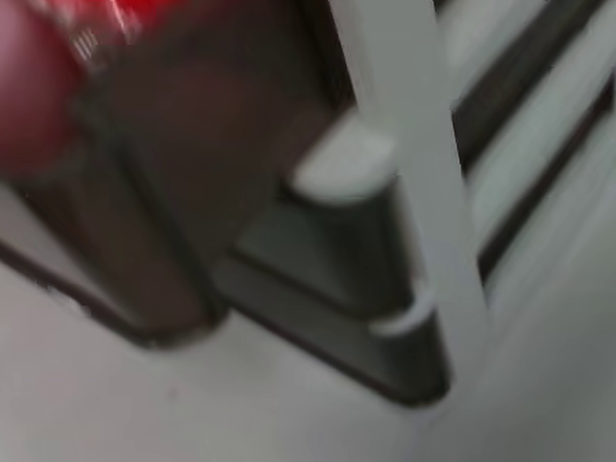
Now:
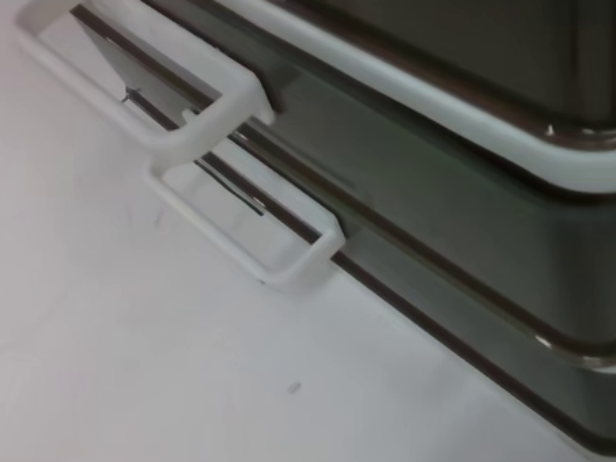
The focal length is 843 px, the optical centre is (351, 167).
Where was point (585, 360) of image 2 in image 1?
[370, 327]
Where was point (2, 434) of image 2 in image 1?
out of view
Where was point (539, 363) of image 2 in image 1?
[351, 339]
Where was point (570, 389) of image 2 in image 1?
[375, 356]
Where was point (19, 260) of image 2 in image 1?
out of view
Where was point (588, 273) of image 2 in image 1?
[352, 256]
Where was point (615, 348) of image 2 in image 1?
[387, 312]
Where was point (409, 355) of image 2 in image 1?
[265, 356]
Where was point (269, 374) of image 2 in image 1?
[152, 385]
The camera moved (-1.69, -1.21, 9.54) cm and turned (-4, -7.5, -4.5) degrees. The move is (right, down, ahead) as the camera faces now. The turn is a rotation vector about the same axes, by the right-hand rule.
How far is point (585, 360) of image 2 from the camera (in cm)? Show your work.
Same point in image 1: (370, 327)
Lens distortion: small
Corrected for the turn = (370, 327) rotated by (4, 7.5, 4.5) degrees = (470, 273)
Parallax in x = 470 - 585 = -115 px
Pixels from centre = 470 - 351 = 119 px
Depth = (focal length · move right - pixels from centre · move ahead) / parallax = (843 · (-1.69) - 119 · 9.54) / (-115) = (-1424.67 - 1135.26) / (-115) = -2559.93 / (-115) = 22.3 cm
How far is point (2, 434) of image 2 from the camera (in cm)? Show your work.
Same point in image 1: out of view, so can't triangulate
Estimated depth ≈ 37.2 cm
